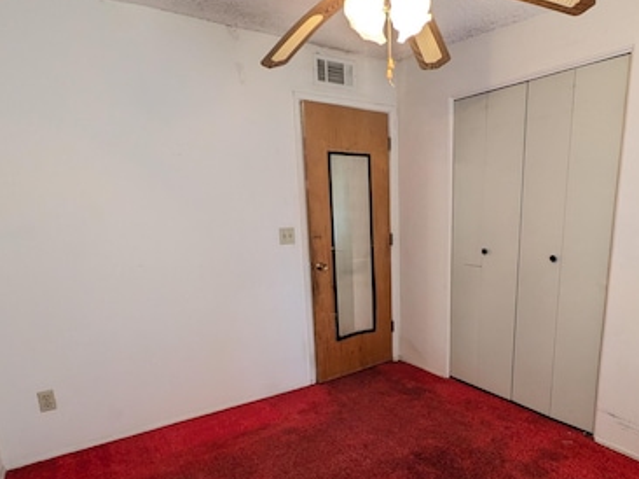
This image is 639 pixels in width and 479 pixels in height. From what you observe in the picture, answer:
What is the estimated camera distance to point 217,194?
9.36 ft

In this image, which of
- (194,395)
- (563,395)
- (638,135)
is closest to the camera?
(638,135)

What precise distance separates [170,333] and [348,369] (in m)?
1.35

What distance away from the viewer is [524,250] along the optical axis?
8.45ft

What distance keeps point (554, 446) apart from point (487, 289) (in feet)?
3.56

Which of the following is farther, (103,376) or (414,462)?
(103,376)

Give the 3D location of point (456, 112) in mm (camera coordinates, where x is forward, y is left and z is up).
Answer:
(3022, -946, 825)

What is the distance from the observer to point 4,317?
236 cm

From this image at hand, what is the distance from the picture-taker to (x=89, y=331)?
253 centimetres

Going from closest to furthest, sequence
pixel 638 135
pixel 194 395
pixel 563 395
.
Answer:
1. pixel 638 135
2. pixel 563 395
3. pixel 194 395

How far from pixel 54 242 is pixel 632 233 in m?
2.90

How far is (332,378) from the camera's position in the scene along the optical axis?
10.8 feet

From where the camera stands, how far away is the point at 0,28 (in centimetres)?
239

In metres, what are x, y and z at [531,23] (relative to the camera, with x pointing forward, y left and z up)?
(2.48, -1.18, 1.16)

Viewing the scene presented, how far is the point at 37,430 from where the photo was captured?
243 centimetres

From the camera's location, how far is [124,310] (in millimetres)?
2616

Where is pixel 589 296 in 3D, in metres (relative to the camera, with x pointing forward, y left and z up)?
(2.23, -1.51, -0.32)

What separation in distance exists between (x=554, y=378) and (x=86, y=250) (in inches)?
108

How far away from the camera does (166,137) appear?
2713mm

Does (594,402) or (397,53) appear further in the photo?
(397,53)

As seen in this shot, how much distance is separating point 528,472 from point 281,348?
5.86 ft

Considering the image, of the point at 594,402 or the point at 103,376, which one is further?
the point at 103,376

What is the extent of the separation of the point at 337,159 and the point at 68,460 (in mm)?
2426
